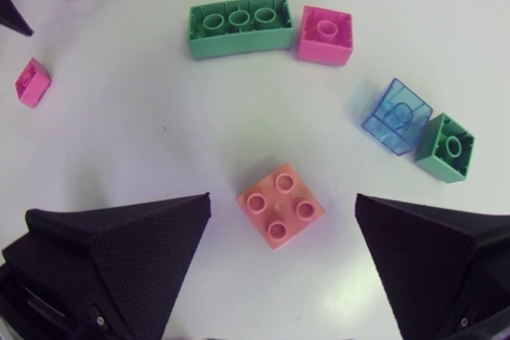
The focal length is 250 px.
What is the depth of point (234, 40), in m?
0.135
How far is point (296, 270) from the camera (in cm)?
12.0
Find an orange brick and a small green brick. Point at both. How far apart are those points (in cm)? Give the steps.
Orange brick: at (280, 206), depth ≈ 10.9 cm
Small green brick: at (446, 148), depth ≈ 12.4 cm
Offset in the image plane ≈ 10.1 cm
Depth offset = 12.4 - 10.9 = 1.5 cm
Distance = √(offset in the image plane² + depth offset²) = √(10.1² + 1.5²) = 10.2 cm
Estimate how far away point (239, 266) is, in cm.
11.8
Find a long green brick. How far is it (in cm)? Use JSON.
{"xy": [238, 28], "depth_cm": 13.7}
